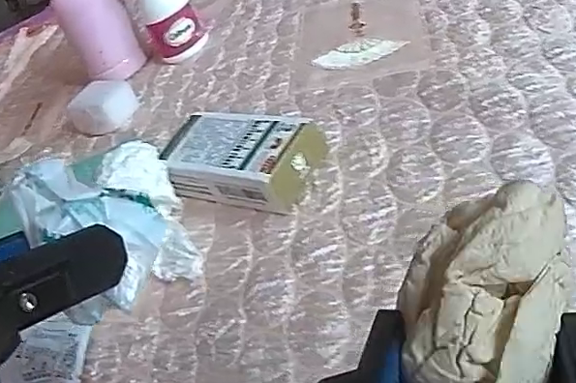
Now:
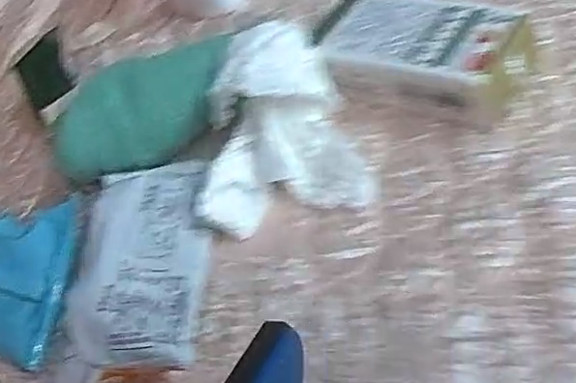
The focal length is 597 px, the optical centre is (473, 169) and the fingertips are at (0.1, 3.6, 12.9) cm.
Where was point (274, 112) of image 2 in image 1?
[134, 212]
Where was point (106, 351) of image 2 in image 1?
out of view
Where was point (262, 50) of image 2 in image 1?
[121, 166]
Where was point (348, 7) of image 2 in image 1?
[191, 125]
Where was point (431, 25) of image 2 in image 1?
[243, 137]
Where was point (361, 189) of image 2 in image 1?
[193, 265]
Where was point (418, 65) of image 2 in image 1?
[232, 169]
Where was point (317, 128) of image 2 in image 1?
[163, 222]
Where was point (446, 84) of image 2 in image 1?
[249, 183]
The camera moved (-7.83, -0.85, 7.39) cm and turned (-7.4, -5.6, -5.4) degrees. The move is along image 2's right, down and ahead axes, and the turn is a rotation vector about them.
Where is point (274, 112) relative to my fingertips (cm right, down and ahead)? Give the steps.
Same point in image 1: (134, 212)
Lens distortion: too large to triangulate
Depth ~ 24.6 cm
Right of the camera ~ -8.6 cm
Down from the camera ~ -2.4 cm
From the fingertips = (right, down, depth) - fingertips = (-8.6, -2.4, 24.6) - (0.1, 3.6, 12.9) = (-8.7, -6.0, 11.7) cm
If I closed now, would that point be between the fingertips? no
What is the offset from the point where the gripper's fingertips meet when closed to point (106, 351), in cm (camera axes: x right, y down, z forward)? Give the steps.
Same point in image 1: out of view, so can't triangulate
Depth ~ 17.9 cm
Right of the camera ~ -13.3 cm
Down from the camera ~ 6.6 cm
From the fingertips = (right, down, depth) - fingertips = (-13.3, 6.6, 17.9) - (0.1, 3.6, 12.9) = (-13.4, 3.0, 5.0) cm
If I closed now, would that point be between the fingertips? no
